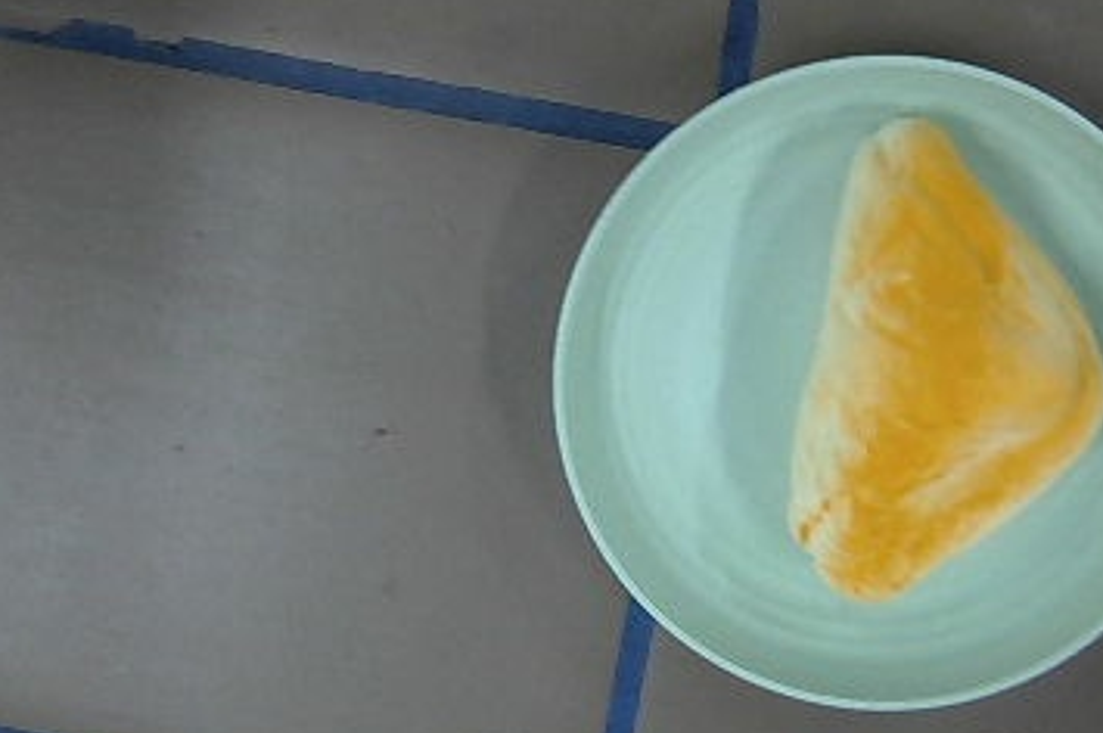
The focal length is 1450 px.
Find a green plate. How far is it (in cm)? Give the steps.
Pixel: (697, 290)
Endpoints: (887, 57), (887, 706)
Span in the image = 706 - 57 = 649 px
Actual span ≈ 20.2 cm
Distance from the camera = focal length · actual span / span in the image = 1450 · 20.2 / 649 = 45.1 cm
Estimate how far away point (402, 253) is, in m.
0.463
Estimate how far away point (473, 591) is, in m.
0.475
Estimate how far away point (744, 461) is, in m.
0.459
